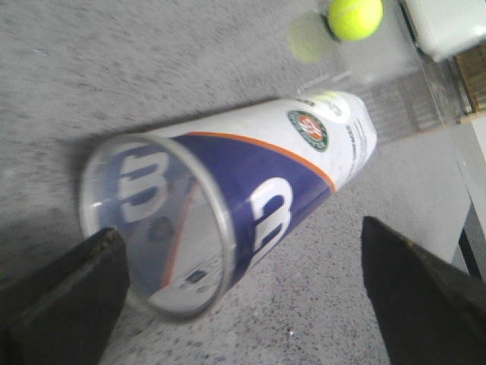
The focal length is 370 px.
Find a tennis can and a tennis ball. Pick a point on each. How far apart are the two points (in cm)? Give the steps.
Tennis can: at (215, 216), depth: about 12.4 cm
Tennis ball: at (353, 19), depth: about 45.0 cm
Gap across the image: about 23.8 cm
Depth gap = 45.0 - 12.4 = 32.6 cm
Total distance = sqrt(gap across the image^2 + depth gap^2) = sqrt(23.8^2 + 32.6^2) = 40.4 cm
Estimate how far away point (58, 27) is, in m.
0.18
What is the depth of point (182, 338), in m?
0.19
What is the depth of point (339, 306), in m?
0.31
